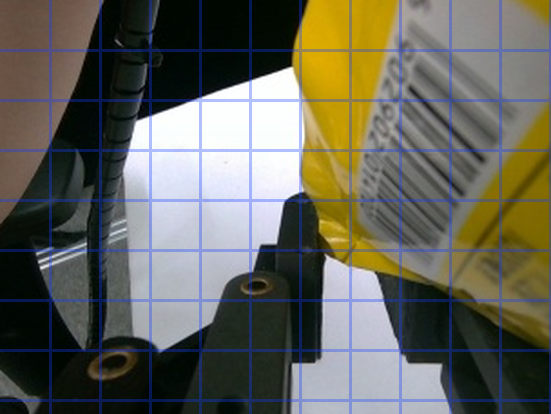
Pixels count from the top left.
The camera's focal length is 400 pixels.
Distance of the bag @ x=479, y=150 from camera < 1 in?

no

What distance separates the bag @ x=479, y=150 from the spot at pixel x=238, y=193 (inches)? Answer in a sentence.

I get 10.5 in.

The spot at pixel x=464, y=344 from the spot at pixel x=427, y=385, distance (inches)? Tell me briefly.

approx 5.3 in

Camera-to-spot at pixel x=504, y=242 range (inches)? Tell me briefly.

Close to 2.3 in.

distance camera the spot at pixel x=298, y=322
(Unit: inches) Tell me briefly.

Depth: 3.3 in.

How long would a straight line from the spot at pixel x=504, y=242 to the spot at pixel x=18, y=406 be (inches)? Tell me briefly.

Around 13.2 in, point to point.

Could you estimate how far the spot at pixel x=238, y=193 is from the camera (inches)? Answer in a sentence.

It's roughly 12.1 in from the lens.

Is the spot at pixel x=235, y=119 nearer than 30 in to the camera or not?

yes

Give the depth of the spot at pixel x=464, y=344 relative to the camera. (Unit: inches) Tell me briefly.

About 2.8 in.

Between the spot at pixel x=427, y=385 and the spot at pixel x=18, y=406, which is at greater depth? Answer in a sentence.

The spot at pixel x=18, y=406, it's more distant.

